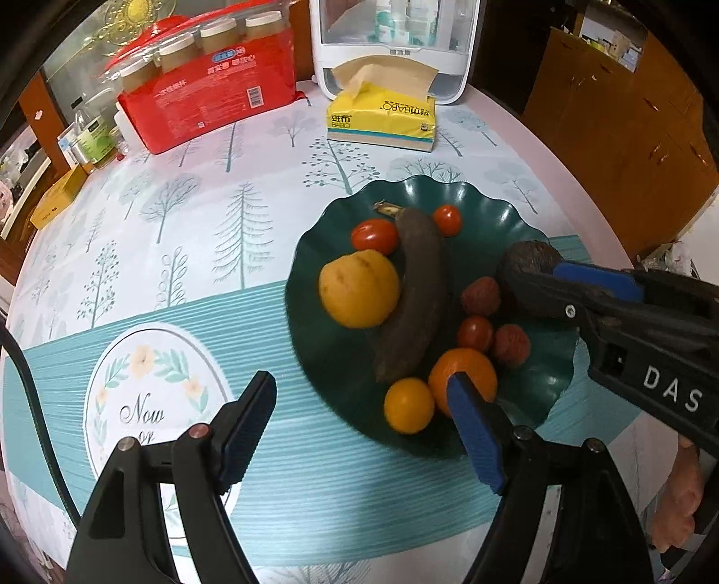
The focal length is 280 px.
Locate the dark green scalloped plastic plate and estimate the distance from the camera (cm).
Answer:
(485, 215), 23.6 cm

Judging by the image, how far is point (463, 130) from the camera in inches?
13.33

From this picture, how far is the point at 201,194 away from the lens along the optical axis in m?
0.277

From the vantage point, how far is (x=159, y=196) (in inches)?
11.11

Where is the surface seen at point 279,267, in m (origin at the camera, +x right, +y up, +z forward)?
(-0.068, 0.031, 0.230)

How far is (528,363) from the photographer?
0.593ft

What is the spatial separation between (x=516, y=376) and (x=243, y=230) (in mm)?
273

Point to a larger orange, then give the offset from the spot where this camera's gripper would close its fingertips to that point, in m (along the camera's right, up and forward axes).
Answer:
(466, 362), offset (0.066, -0.001, 0.025)

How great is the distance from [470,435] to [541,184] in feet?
1.197

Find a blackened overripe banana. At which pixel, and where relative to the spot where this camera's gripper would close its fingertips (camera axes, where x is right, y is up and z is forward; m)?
(415, 292), offset (0.038, 0.042, 0.048)

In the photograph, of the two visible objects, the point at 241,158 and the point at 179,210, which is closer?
the point at 179,210

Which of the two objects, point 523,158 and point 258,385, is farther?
point 523,158

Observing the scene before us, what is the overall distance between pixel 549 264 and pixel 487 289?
0.176 ft

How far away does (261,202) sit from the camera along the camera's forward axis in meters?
0.265

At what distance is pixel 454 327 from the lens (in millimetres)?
196

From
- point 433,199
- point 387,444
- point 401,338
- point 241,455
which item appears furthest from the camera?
point 433,199

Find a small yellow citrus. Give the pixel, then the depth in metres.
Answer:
(409,404), 0.148 metres

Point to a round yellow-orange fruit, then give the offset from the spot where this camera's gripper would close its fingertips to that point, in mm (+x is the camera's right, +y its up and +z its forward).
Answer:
(359, 287), offset (1, 45, 32)

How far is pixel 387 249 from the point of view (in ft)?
0.690

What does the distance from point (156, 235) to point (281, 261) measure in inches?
6.89

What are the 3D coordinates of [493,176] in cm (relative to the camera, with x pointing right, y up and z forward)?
(17.0, 16.1, 29.0)

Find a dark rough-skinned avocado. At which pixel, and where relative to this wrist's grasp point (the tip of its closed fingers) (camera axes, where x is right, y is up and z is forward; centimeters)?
(534, 256), offset (12.9, 7.0, 3.9)

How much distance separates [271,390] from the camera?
104 millimetres
